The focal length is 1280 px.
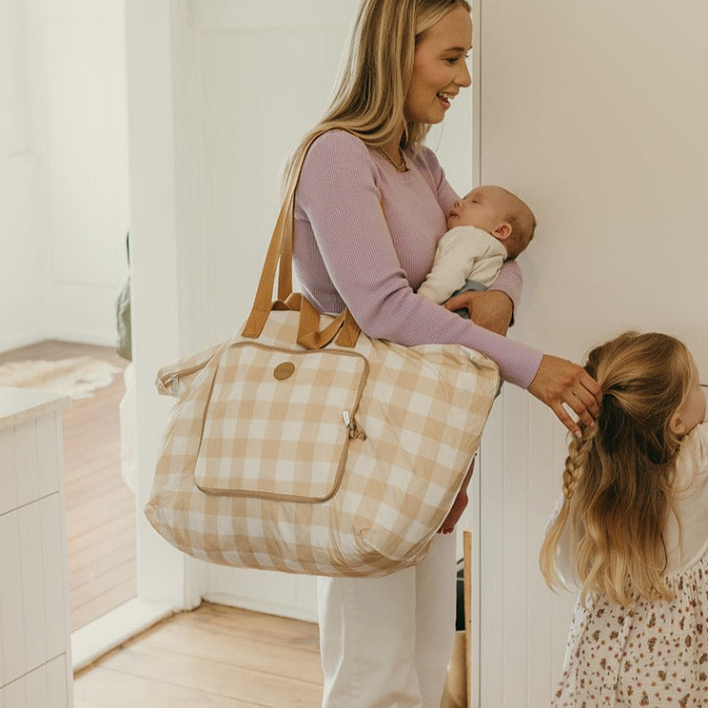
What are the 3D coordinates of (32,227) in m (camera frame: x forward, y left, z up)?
(6.51, 1.63, 0.64)

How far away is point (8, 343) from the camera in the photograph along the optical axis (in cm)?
633

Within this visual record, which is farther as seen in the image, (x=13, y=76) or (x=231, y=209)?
(x=13, y=76)

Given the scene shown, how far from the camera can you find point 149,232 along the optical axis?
129 inches

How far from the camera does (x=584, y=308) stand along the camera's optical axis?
2.23m

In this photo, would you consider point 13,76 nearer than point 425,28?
No

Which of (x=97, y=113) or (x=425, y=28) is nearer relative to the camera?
(x=425, y=28)

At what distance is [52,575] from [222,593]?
1.33 meters

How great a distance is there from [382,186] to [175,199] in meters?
1.45

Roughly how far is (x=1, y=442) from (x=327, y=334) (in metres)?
0.58

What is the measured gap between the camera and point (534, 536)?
234 centimetres

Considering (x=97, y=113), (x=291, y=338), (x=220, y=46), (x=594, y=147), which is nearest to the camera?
(x=291, y=338)

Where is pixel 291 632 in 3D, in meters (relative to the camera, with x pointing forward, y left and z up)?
(3.26, 0.16, -0.71)

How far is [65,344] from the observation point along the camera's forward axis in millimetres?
6471

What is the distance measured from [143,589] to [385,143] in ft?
6.34

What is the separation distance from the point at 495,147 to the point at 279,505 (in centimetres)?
87

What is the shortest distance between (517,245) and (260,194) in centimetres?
121

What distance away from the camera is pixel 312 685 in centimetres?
297

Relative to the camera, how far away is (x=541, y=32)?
7.18ft

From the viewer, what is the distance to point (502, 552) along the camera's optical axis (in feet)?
7.81

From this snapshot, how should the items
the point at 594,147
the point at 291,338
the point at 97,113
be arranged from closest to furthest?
the point at 291,338
the point at 594,147
the point at 97,113

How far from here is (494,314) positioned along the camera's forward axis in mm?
1944

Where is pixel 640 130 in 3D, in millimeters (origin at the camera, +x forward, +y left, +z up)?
(2131, -474, 368)
